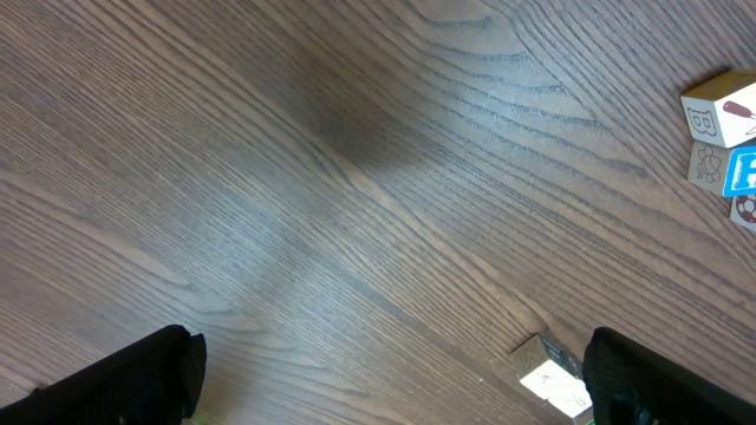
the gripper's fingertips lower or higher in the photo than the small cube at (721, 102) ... lower
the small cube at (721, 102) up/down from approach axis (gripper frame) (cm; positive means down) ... -4
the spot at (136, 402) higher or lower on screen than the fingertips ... lower
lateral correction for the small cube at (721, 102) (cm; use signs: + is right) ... +19
